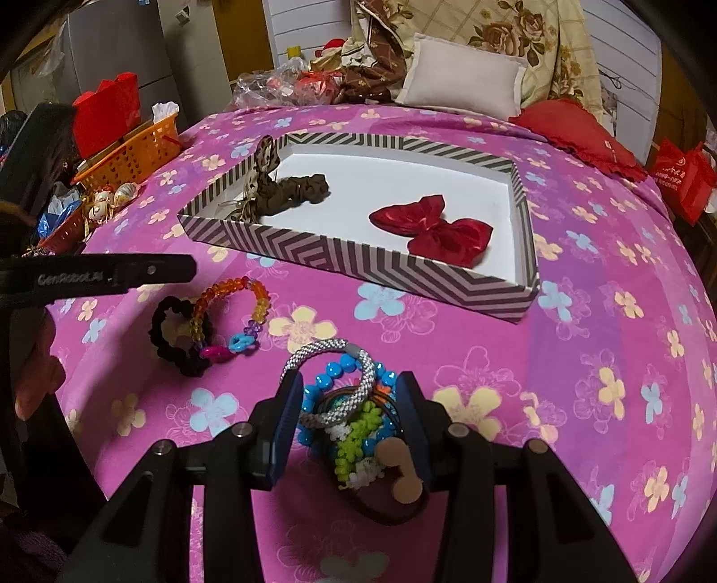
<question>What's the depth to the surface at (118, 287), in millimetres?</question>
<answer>About 98 mm.</answer>
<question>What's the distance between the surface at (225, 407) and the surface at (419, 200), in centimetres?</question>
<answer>About 23.4 cm.</answer>
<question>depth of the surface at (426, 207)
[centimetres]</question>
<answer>About 22.3 cm.</answer>
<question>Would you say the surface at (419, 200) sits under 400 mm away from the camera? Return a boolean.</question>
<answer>True</answer>
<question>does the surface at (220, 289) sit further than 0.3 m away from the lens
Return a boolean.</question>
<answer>False</answer>
